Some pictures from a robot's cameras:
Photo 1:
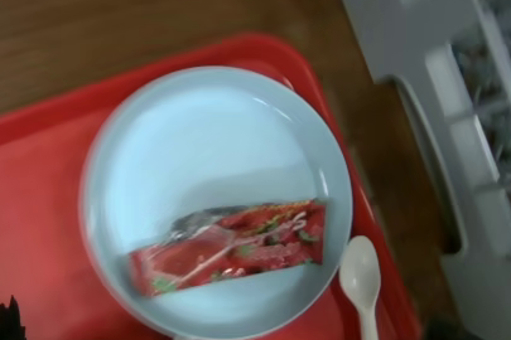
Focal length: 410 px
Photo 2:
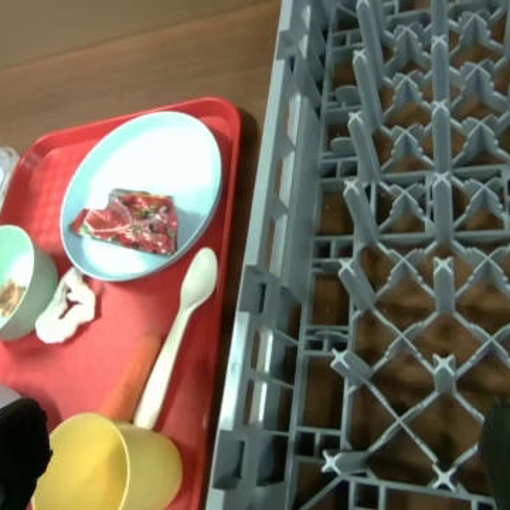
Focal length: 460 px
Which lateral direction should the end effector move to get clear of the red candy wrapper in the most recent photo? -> Right
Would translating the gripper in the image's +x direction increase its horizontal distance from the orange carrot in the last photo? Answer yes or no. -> Yes
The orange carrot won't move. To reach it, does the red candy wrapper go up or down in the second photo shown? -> Down
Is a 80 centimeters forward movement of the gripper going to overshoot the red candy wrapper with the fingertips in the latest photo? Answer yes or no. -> Yes
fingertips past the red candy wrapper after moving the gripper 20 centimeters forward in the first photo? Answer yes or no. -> Yes
